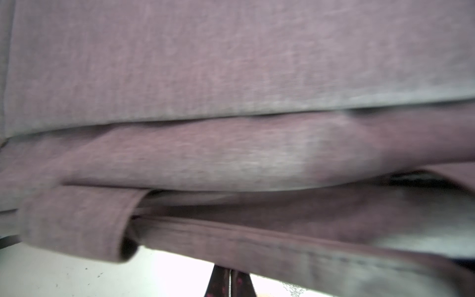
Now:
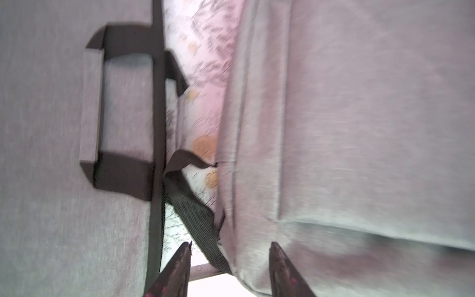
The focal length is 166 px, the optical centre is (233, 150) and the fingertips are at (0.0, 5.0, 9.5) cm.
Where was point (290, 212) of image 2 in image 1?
[7, 123]
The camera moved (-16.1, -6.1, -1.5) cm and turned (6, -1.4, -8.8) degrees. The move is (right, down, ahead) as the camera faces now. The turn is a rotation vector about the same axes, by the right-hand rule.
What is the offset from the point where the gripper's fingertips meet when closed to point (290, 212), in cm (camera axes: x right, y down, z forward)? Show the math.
In image 1: (7, 123)
Lens distortion: small
Corrected for the turn = (7, 123) rotated by (-6, 1.4, 8.8) degrees = (28, 109)
Parallax in x = 28 - 290 = -262 px
Pixels from centre = 28 - 233 = -205 px
Depth = (focal length * move right - pixels from centre * move ahead) / parallax = (166 * (-16.1) - (-205) * (-1.5)) / (-262) = (-2672.6 - 307.5) / (-262) = -2980.1 / (-262) = 11.4 cm
Right of the camera: about 3.9 cm
Down from the camera: about 4.0 cm
Offset = (right, down, depth) - fingertips = (3.9, 4.0, 11.4) - (0.0, 5.0, 9.5) = (3.9, -1.0, 1.9) cm
Between the fingers? no
